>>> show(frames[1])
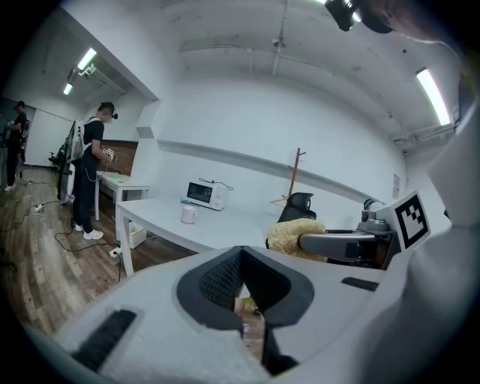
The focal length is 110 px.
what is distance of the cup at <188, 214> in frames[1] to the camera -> 2.1 feet
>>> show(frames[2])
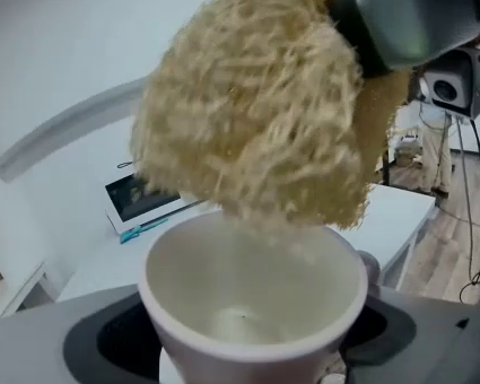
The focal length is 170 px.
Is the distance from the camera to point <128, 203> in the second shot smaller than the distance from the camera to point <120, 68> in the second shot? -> yes
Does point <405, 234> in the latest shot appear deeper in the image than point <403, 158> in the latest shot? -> no
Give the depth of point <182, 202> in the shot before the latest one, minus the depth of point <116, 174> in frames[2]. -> 1.6 feet
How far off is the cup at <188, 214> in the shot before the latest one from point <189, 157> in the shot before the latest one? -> 4.2 feet
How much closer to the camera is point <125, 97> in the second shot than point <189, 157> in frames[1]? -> 2.3 feet
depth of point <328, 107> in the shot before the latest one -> 4.3 feet
